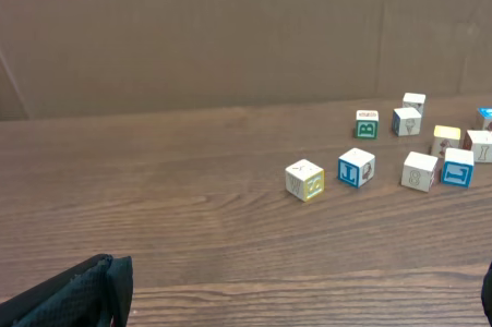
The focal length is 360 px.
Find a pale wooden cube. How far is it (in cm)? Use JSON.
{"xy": [419, 164], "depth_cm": 38.3}
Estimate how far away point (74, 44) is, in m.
0.59
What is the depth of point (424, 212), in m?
0.36
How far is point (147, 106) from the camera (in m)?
0.65
